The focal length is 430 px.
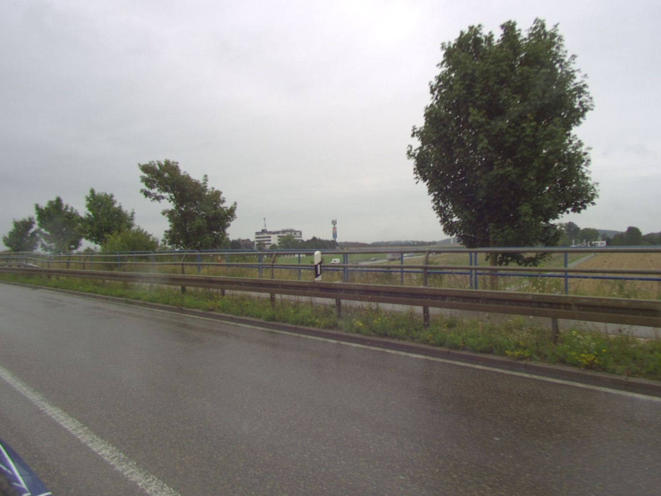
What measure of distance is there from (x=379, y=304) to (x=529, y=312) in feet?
9.90

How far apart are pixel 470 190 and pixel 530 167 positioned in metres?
2.30

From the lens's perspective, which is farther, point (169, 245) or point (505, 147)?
point (169, 245)

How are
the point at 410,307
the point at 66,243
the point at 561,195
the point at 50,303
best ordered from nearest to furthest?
the point at 410,307
the point at 561,195
the point at 50,303
the point at 66,243

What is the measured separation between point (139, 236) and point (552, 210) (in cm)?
2562

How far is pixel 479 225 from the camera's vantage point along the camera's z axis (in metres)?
12.2

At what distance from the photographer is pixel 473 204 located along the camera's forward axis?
13429 millimetres

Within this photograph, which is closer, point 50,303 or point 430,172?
point 430,172

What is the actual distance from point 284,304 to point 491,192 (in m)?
5.88

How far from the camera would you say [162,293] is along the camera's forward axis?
13.1m

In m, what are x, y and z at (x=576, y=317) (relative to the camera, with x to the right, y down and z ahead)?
(2.98, 0.81, 5.12)

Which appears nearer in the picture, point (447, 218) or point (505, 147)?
point (505, 147)

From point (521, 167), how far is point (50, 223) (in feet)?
140

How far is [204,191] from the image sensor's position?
2431 cm

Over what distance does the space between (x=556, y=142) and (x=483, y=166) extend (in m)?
2.02

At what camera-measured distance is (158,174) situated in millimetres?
23503

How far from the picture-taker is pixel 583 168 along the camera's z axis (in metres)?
11.2

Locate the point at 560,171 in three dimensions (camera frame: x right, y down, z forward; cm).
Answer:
(580, -188, 1063)

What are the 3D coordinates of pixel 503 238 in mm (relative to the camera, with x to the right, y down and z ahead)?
(4881, -248, 12009)

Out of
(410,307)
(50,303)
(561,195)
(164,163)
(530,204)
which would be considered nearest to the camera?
(410,307)

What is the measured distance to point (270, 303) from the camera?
990 centimetres

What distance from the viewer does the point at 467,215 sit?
11.8 metres

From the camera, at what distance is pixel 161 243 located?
28.8 meters
